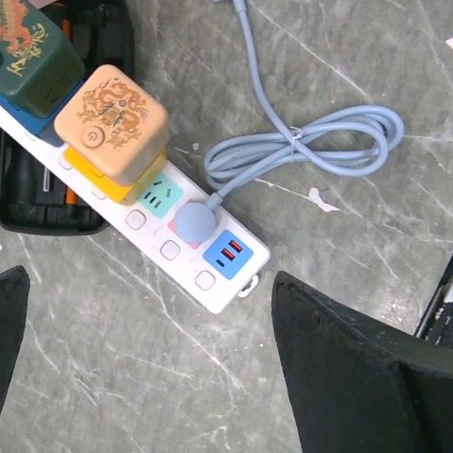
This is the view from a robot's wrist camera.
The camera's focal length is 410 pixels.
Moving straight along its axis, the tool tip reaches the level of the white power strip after 127 millimeters.
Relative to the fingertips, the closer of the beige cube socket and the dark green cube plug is the beige cube socket.
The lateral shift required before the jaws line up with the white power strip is 47 millimeters to the right.
